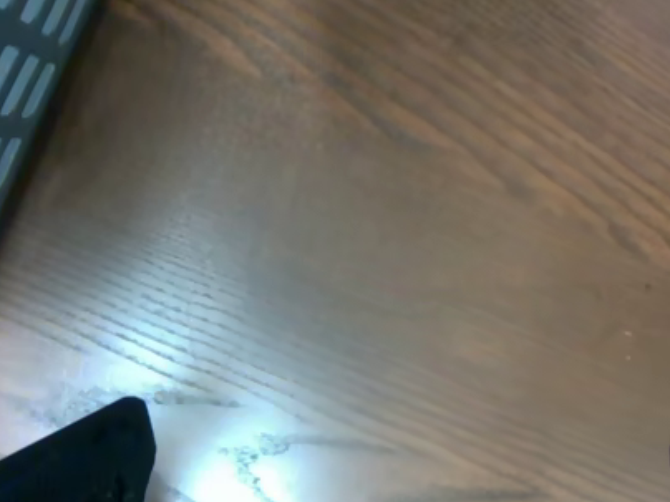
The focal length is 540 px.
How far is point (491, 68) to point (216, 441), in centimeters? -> About 28.0 cm.
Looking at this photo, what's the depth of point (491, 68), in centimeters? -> Somewhere near 31.7 cm.
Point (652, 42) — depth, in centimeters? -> 32.4 cm, roughly.
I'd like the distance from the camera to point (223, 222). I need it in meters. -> 0.317 m or so.
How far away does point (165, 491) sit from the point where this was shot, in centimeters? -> That's 33.8 cm.
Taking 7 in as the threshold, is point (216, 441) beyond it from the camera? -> Yes.
